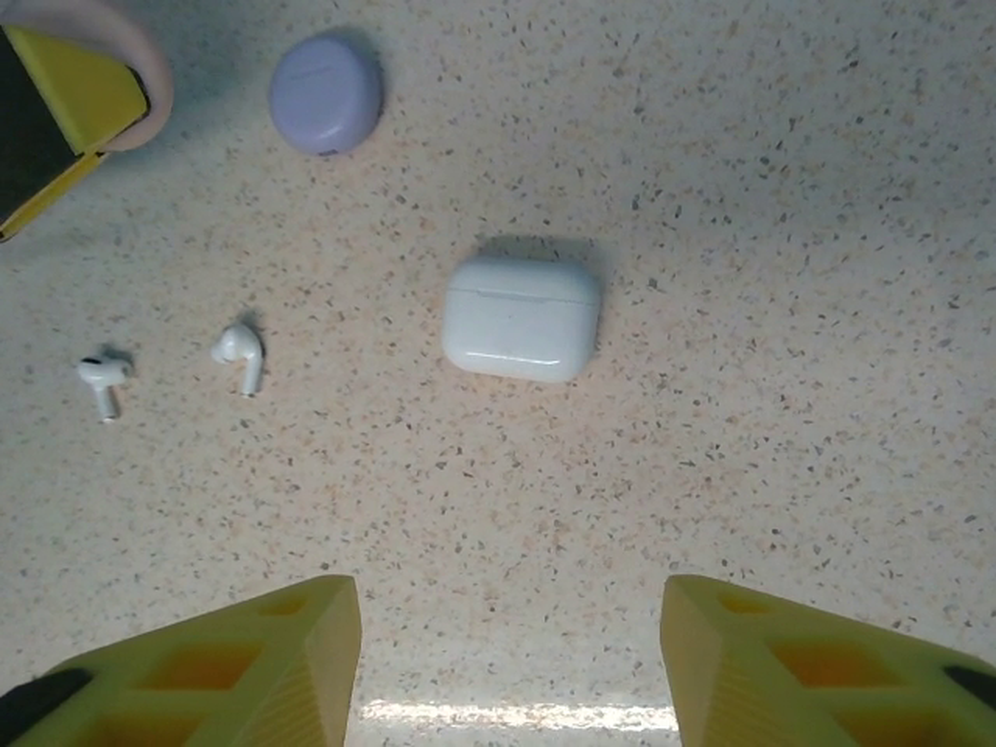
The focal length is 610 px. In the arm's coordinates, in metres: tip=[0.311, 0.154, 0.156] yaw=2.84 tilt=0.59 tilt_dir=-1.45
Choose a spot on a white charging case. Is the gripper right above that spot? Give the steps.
White charging case: pixel (520, 318)
Spot straight below the gripper: (610, 495)
Offset right in the picture ≈ -0.028 m
Offset up in the picture ≈ 0.066 m
Picture right, in the arm's axes = (cos(yaw), sin(yaw)) = (cos(2.84), sin(2.84)) = (-0.955, 0.297)
Picture up, in the arm's axes = (-sin(yaw), cos(yaw)) = (-0.297, -0.955)
Move = offset right × picture right + offset up × picture up = -0.028 × (-0.955, 0.297) + 0.066 × (-0.297, -0.955) = (0.007, -0.071) m
New position = tip + move = (0.311, 0.154) + (0.007, -0.071) = (0.318, 0.083) m
Length of the move = √(0.007² + (-0.071)²) = 0.071 m
Lined up (within 0.02 m)? 0.071 ≥ 0.02, so no
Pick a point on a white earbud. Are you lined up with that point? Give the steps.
White earbud: pixel (237, 343)
Spot straight below the gripper: (610, 495)
Offset right in the picture ≈ -0.158 m
Offset up in the picture ≈ 0.064 m
Picture right, in the arm's axes = (cos(yaw), sin(yaw)) = (cos(2.84), sin(2.84)) = (-0.955, 0.297)
Picture up, in the arm's axes = (-sin(yaw), cos(yaw)) = (-0.297, -0.955)
Move = offset right × picture right + offset up × picture up = -0.158 × (-0.955, 0.297) + 0.064 × (-0.297, -0.955) = (0.132, -0.108) m
New position = tip + move = (0.311, 0.154) + (0.132, -0.108) = (0.443, 0.046) m
Length of the move = √(0.132² + (-0.108)²) = 0.171 m
Lined up (within 0.02 m)? 0.171 ≥ 0.02, so no
